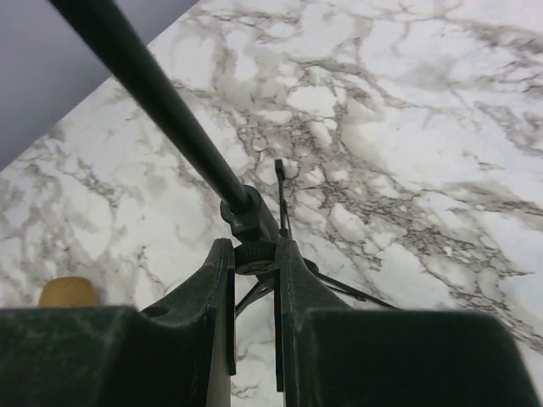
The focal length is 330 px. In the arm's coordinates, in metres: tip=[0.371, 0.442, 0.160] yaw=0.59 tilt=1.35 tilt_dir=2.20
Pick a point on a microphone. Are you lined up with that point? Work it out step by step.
Microphone: at (69, 291)
Going straight down, the gripper lands at: (260, 249)
Offset right in the image ~ -0.195 m
Offset up in the image ~ 0.016 m (measured parallel to the ground, though from here the point appears below the landing spot)
Image right, in the arm's axes = (cos(yaw), sin(yaw)) = (cos(0.59), sin(0.59)) = (0.831, 0.556)
Image up, in the arm's axes = (-sin(yaw), cos(yaw)) = (-0.556, 0.831)
Move = offset right * image right + offset up * image up = -0.195 * (0.831, 0.556) + 0.016 * (-0.556, 0.831) = (-0.171, -0.095) m
New position = tip + move = (0.371, 0.442) + (-0.171, -0.095) = (0.200, 0.347) m
Length of the move = sqrt((-0.171)**2 + (-0.095)**2) = 0.196 m
Lined up (within 0.02 m)? 0.196 >= 0.02, so no
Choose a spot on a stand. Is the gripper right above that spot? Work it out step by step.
Stand: at (157, 95)
Going straight down, the gripper lands at: (260, 249)
Offset right in the image ~ -0.006 m
Offset up in the image ~ 0.010 m
Image right, in the arm's axes = (cos(yaw), sin(yaw)) = (cos(0.59), sin(0.59)) = (0.831, 0.556)
Image up, in the arm's axes = (-sin(yaw), cos(yaw)) = (-0.556, 0.831)
Move = offset right * image right + offset up * image up = -0.006 * (0.831, 0.556) + 0.010 * (-0.556, 0.831) = (-0.011, 0.005) m
New position = tip + move = (0.371, 0.442) + (-0.011, 0.005) = (0.360, 0.447) m
Length of the move = sqrt((-0.011)**2 + 0.005**2) = 0.012 m
Lined up (within 0.02 m)? 0.012 < 0.02, so yes
